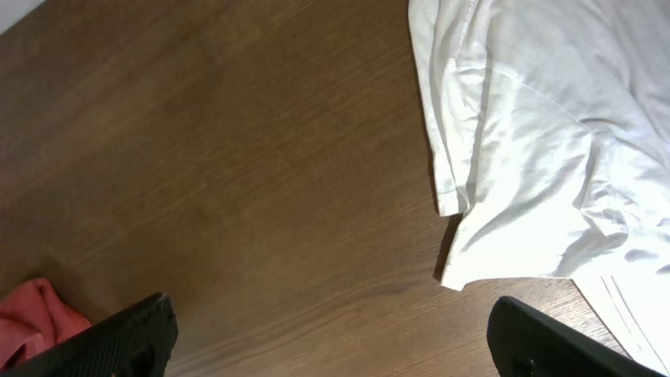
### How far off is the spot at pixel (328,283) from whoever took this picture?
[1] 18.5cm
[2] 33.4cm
[2] 33.4cm

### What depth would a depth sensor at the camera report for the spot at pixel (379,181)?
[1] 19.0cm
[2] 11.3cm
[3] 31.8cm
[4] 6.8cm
[3] 31.8cm

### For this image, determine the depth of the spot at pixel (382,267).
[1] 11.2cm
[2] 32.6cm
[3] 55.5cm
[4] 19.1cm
[2] 32.6cm

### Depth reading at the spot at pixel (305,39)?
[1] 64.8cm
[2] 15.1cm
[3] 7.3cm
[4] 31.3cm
[4] 31.3cm

